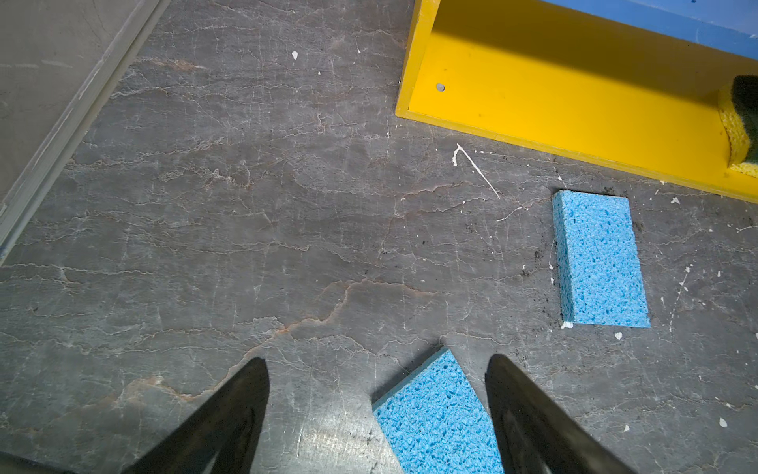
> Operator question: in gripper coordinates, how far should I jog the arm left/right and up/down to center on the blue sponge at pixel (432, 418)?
1.7 inches right; 5.2 inches down
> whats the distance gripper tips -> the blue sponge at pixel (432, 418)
6.0 inches
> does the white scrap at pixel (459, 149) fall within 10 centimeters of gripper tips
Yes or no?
No
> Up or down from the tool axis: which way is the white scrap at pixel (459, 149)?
Up
